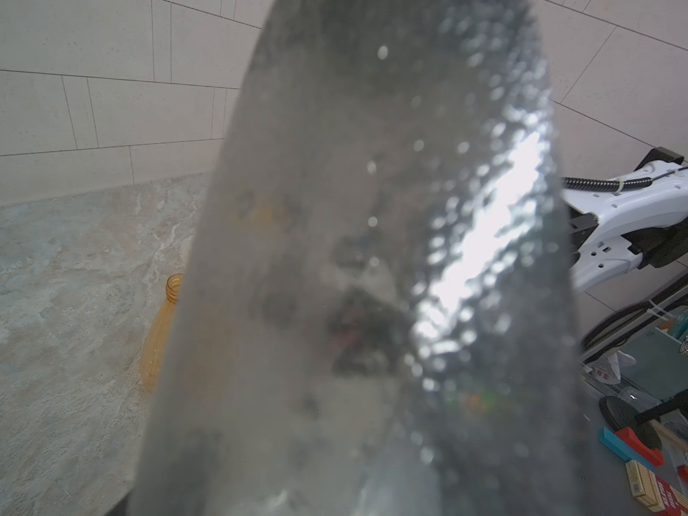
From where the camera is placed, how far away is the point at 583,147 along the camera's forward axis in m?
0.63

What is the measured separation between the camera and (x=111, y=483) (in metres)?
0.27

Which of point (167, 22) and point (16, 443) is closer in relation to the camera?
point (16, 443)

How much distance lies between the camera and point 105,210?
0.51m

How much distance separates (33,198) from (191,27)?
431 millimetres

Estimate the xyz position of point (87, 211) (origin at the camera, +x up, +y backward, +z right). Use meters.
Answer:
(0.080, -0.495, -0.468)

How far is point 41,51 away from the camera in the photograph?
437mm

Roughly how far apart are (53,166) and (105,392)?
0.46m

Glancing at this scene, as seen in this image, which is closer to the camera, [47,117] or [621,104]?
[47,117]

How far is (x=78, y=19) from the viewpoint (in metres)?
0.45

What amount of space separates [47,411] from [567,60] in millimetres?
956

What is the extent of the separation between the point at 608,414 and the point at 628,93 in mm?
595

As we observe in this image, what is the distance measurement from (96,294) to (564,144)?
0.90 m

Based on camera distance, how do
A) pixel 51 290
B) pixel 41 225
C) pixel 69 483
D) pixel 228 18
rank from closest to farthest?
1. pixel 69 483
2. pixel 51 290
3. pixel 41 225
4. pixel 228 18

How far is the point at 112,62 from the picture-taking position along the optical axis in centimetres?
51.5

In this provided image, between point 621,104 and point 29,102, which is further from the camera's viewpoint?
point 621,104

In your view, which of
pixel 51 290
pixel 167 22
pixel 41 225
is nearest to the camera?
pixel 51 290

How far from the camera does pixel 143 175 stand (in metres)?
0.66

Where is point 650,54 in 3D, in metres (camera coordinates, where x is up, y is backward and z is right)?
(0.324, -0.551, 0.521)

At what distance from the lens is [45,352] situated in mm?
320

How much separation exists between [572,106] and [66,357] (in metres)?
0.93

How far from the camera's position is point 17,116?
449 mm

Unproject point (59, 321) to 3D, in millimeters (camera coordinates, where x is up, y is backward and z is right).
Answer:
(-78, -350, -376)
